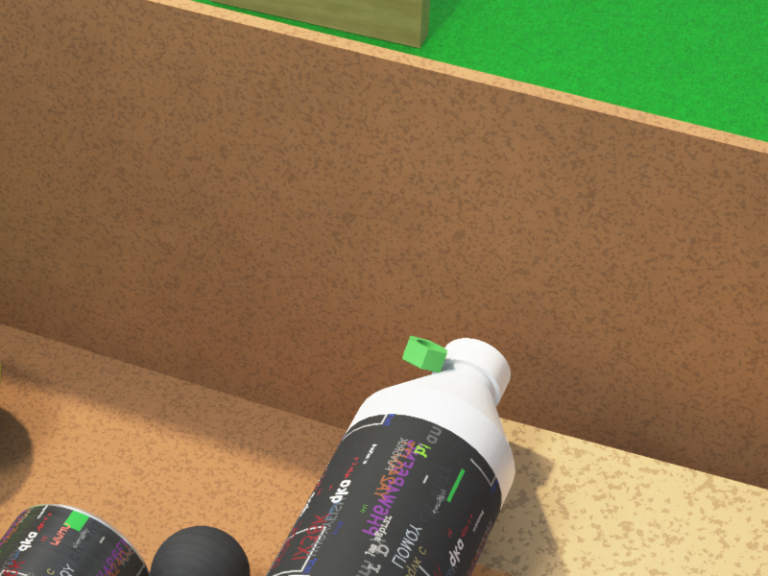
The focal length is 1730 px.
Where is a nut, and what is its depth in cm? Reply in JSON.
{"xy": [424, 354], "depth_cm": 68.9}
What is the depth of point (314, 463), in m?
0.823
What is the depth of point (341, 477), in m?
0.637
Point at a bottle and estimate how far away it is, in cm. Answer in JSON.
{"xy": [412, 478], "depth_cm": 63.0}
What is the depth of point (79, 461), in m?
0.818
